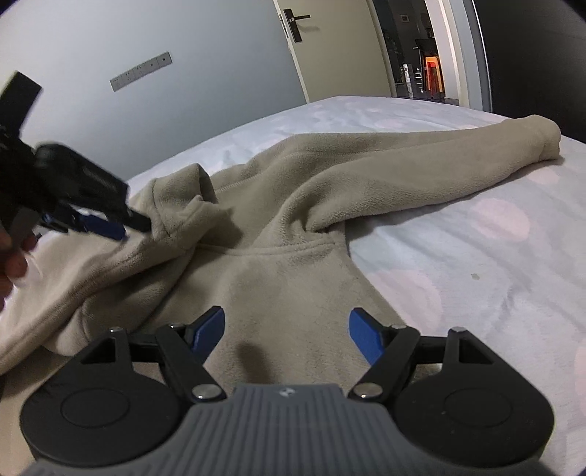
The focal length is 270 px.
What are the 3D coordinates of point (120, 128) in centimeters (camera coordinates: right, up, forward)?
(-105.9, 72.3, 135.2)

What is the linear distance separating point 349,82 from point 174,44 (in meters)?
1.15

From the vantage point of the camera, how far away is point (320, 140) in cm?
33.0

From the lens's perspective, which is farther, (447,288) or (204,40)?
(204,40)

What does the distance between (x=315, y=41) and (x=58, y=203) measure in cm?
176.3

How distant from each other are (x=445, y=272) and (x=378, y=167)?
0.509 ft

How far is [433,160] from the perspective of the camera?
0.896ft

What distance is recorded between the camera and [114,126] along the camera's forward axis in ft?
4.37

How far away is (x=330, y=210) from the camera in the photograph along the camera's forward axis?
0.781 feet

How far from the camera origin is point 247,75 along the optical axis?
1418mm

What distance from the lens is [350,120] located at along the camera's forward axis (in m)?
0.52

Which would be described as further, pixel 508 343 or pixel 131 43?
pixel 131 43

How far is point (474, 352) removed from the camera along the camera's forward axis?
0.226 ft

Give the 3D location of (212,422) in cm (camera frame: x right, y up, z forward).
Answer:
(-1.7, -3.8, 4.8)

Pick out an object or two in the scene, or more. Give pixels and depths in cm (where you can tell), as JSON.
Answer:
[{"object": "socket strip", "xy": [141, 71], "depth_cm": 123.6}, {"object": "door", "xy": [329, 48], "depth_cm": 140.6}, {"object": "bed", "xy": [476, 256], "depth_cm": 15.3}, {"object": "beige fleece hoodie", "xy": [293, 234], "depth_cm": 23.9}, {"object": "open doorway", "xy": [421, 55]}]

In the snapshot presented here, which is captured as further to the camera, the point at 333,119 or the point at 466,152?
the point at 333,119

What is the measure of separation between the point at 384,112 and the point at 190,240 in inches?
20.11

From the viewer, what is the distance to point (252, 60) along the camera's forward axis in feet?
4.52
